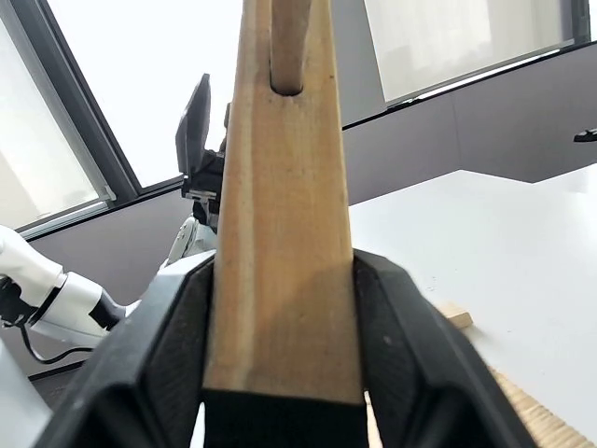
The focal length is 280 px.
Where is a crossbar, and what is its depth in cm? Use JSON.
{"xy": [294, 36], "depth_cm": 8.6}
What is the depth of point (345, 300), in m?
0.081
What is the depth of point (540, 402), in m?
0.246
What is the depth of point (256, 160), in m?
0.092
